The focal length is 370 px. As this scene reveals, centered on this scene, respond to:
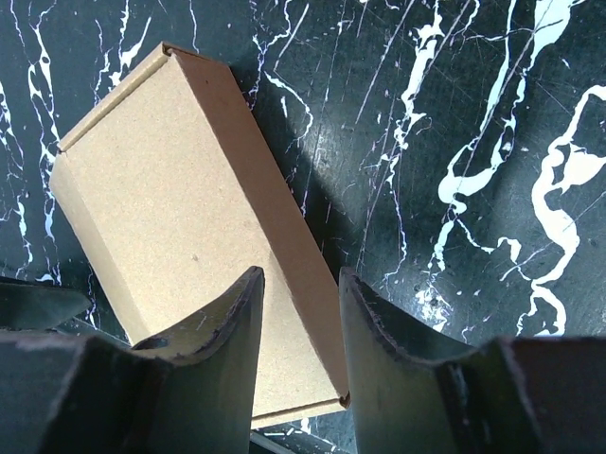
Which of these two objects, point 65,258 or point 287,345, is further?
point 65,258

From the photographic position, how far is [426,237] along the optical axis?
18.8 cm

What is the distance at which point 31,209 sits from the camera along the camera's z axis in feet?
0.98

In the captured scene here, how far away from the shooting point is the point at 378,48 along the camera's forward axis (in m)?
0.18

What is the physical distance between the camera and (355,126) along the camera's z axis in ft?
0.62

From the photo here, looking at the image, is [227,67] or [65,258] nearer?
[227,67]

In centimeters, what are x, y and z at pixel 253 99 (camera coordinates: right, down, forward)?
(-3.0, -7.3, 20.6)

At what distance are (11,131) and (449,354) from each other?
352 mm

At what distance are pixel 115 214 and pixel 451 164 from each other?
17.3 cm

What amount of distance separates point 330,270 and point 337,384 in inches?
2.54

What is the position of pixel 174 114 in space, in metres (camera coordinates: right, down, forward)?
(-0.060, -0.053, 0.168)

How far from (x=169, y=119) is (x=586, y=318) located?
213 mm

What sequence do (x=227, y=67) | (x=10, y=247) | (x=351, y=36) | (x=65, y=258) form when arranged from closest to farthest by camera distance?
(x=351, y=36)
(x=227, y=67)
(x=65, y=258)
(x=10, y=247)

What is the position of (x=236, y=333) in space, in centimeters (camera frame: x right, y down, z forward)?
(-1.7, 2.5, 9.0)

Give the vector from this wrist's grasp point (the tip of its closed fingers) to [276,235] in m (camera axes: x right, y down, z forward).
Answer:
(-0.013, -0.018, 0.024)

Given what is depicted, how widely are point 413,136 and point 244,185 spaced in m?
0.08

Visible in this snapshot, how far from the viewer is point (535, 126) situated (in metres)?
0.16

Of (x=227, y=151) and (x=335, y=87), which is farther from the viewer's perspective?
(x=335, y=87)

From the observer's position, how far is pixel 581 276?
166mm

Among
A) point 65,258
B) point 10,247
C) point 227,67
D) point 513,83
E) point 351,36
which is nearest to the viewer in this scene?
point 513,83

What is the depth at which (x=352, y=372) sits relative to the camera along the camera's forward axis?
0.11m

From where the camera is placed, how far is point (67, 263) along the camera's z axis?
0.975 ft

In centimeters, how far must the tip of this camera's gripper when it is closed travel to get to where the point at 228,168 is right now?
5.9

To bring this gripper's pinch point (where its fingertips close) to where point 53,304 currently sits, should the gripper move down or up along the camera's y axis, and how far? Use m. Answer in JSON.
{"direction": "down", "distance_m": 0.031}

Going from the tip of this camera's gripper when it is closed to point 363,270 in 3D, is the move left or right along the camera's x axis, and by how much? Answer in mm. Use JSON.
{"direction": "right", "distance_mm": 33}

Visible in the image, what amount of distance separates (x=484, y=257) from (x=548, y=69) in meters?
0.09

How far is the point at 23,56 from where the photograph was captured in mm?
264
